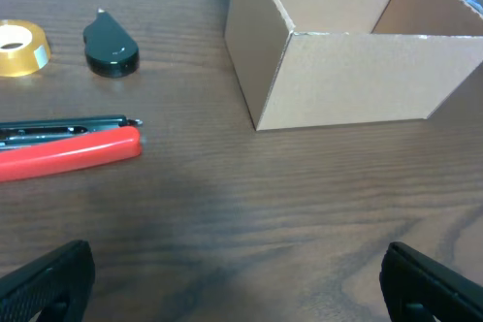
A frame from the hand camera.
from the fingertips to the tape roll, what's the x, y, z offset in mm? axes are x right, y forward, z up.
(-193, 172, 121)
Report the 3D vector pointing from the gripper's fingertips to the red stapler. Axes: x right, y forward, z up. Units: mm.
(-131, 111, 34)
